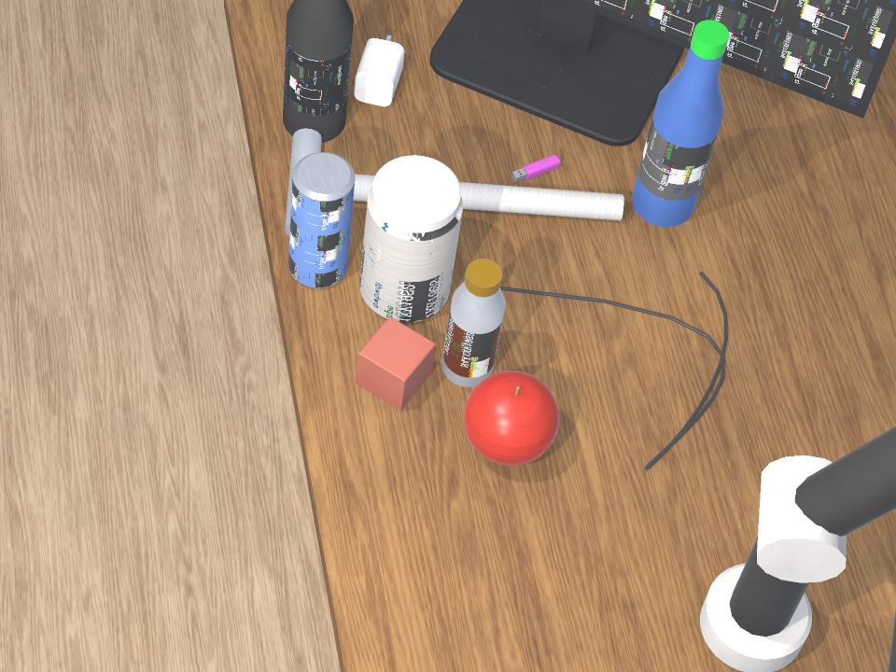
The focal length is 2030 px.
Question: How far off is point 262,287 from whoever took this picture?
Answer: 8.6 feet

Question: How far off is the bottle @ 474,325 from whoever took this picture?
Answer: 5.6 feet

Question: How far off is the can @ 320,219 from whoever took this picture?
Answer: 5.7 feet

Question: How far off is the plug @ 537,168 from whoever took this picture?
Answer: 6.3 feet

